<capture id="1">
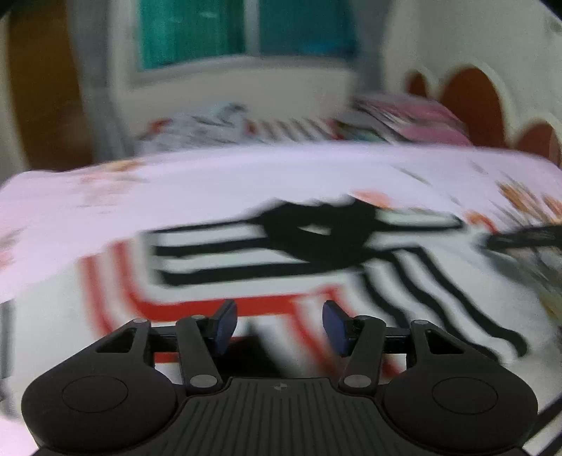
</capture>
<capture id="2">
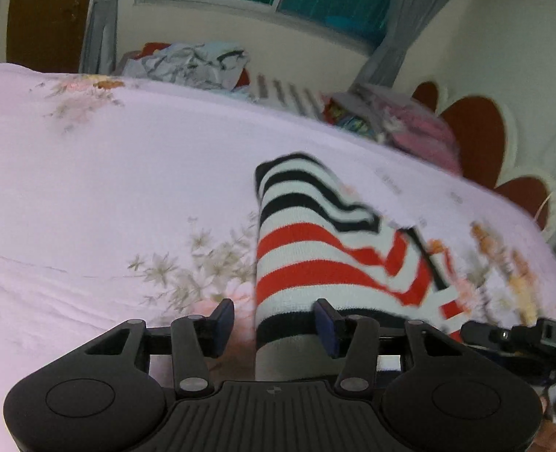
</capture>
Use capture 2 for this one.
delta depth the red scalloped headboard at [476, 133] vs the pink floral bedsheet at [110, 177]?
91.8 cm.

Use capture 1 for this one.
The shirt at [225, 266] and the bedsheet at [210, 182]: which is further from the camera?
The bedsheet.

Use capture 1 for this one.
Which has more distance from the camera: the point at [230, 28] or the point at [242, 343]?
The point at [230, 28].

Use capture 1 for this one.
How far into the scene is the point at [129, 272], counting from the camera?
23.2 cm.

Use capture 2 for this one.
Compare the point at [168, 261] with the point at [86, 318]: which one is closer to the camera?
The point at [86, 318].

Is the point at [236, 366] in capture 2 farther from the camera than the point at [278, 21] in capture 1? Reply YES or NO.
NO.

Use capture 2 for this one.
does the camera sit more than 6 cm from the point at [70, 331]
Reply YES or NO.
YES.

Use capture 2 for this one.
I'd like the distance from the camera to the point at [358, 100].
124.1 cm.

